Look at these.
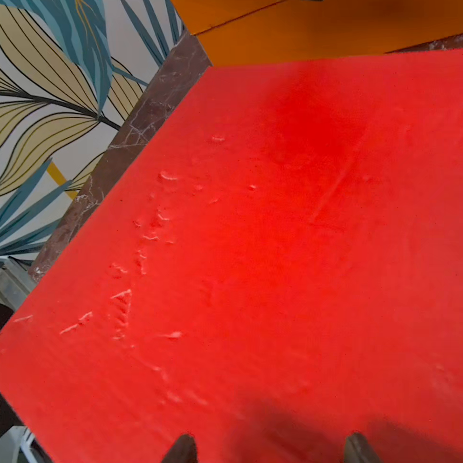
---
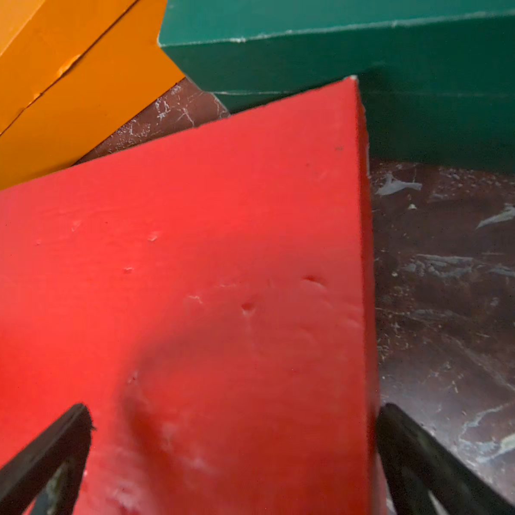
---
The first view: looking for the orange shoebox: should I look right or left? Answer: right
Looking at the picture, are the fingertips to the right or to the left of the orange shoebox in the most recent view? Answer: right
